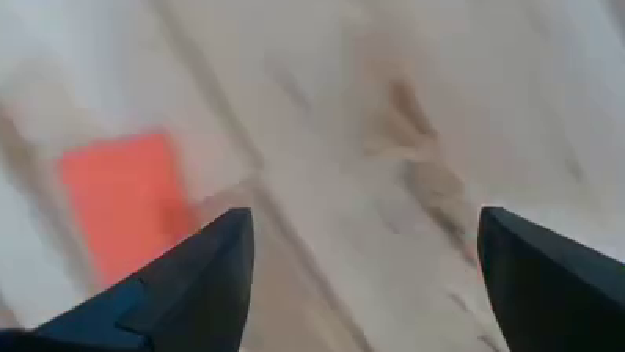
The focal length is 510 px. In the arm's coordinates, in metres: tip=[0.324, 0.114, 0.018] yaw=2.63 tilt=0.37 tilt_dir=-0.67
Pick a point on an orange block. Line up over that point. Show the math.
Orange block: pixel (120, 176)
Spot straight below the gripper: (400, 190)
Gap right in the image ≈ -0.086 m
Gap up in the image ≈ -0.007 m (measured parallel to the ground, though from here the point appears above the landing spot)
Image right, in the arm's axes = (cos(yaw), sin(yaw)) = (cos(2.63), sin(2.63)) = (-0.872, 0.490)
Image up, in the arm's axes = (-sin(yaw), cos(yaw)) = (-0.490, -0.872)
Move = gap right · image right + gap up · image up = -0.086 · (-0.872, 0.490) + (-0.007) · (-0.490, -0.872) = (0.078, -0.036) m
Target = tip + move = (0.324, 0.114) + (0.078, -0.036) = (0.402, 0.078) m
Length of the move = √(0.078² + (-0.036)²) = 0.086 m
Lined up before the move (within 0.02 m)? 0.086 ≥ 0.02, so no
